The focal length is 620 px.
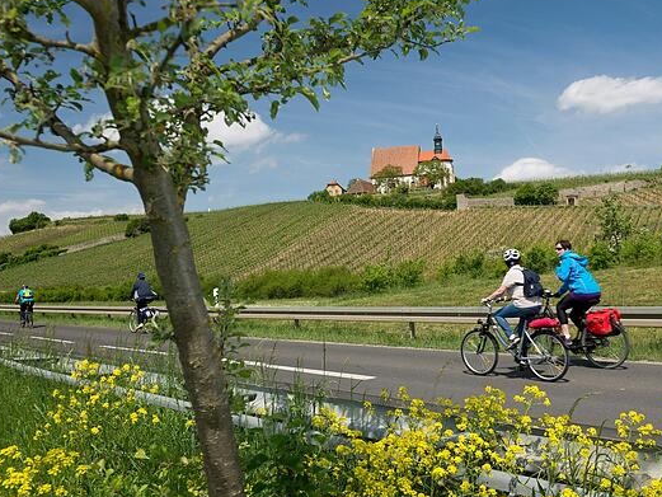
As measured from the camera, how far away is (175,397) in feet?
13.1

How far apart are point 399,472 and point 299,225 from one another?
64.8 meters

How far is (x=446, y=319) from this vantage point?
14883mm

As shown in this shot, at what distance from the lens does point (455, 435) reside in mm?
2905

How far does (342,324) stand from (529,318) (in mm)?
11087

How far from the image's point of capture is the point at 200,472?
115 inches

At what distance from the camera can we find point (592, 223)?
1796 inches

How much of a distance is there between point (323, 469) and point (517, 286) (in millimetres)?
7125

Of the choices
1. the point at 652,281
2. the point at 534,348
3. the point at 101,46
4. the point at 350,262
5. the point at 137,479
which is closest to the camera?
the point at 101,46

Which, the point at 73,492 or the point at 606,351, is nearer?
the point at 73,492

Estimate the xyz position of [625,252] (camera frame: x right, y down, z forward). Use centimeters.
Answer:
(1212, 16, 2468)

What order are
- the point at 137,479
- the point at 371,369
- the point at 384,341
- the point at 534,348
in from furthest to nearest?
1. the point at 384,341
2. the point at 371,369
3. the point at 534,348
4. the point at 137,479

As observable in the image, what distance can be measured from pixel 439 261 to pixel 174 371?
3796cm

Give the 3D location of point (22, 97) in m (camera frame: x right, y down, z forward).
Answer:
(-0.90, -0.44, 1.87)

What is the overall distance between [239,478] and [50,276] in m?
72.7

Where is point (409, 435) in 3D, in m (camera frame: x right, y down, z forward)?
(0.36, 0.85, 2.79)

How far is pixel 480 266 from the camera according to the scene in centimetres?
3056

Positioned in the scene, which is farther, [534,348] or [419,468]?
[534,348]

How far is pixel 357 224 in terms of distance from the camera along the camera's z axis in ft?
203

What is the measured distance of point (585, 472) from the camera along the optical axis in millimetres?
2487

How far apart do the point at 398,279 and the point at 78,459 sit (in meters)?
29.1

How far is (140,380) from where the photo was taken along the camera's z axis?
15.6ft
